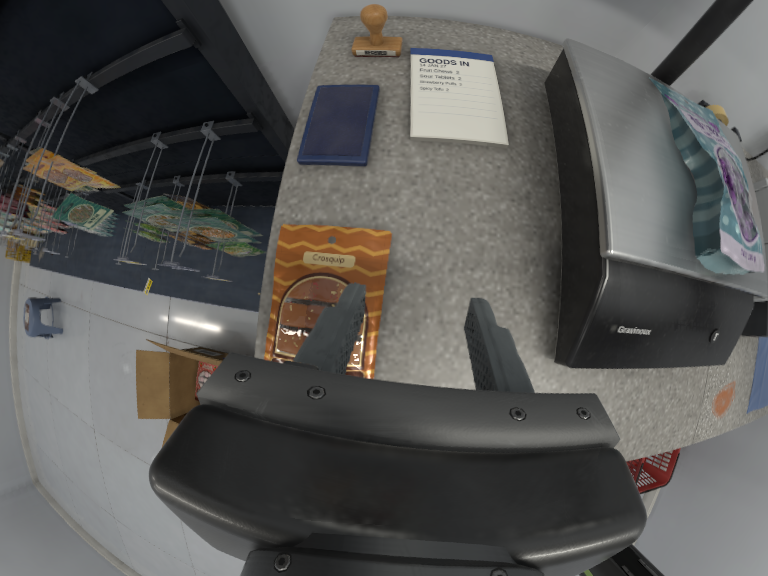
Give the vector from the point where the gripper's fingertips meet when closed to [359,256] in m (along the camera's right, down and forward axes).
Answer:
(-0.040, -0.039, 0.111)

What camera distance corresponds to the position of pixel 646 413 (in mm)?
244

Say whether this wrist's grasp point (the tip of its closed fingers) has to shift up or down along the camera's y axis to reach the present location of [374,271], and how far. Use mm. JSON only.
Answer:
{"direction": "up", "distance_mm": 25}

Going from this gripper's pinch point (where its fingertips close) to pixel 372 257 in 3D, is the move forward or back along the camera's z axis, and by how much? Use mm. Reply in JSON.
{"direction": "forward", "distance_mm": 110}

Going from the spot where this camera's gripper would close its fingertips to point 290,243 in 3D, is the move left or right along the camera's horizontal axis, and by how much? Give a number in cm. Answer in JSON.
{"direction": "left", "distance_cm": 10.8}

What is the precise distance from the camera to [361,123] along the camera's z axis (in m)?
0.281

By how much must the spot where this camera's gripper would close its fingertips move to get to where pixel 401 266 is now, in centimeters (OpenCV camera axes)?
(-0.1, -3.0, 11.6)

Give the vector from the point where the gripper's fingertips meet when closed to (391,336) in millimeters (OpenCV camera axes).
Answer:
(-11, 34, 110)

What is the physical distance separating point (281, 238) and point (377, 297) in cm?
11.0

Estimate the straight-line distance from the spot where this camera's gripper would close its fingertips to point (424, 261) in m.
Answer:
0.121

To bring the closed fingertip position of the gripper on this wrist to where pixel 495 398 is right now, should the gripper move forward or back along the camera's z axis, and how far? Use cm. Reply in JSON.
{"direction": "back", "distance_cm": 9.2}

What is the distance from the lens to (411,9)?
0.979 ft

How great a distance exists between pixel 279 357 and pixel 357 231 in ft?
0.455

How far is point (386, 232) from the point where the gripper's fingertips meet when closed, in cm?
13.0

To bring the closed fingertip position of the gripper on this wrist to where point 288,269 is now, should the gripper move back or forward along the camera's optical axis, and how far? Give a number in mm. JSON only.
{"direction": "forward", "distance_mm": 112}

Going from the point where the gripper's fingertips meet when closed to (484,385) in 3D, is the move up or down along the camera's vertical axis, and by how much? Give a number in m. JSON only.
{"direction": "down", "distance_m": 0.027}

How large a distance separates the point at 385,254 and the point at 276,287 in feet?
0.356

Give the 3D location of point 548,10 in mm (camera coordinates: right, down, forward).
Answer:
(226, -381, 242)

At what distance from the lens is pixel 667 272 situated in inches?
7.00

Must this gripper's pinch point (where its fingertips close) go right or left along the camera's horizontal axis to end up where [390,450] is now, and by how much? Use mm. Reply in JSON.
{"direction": "left", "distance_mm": 16}
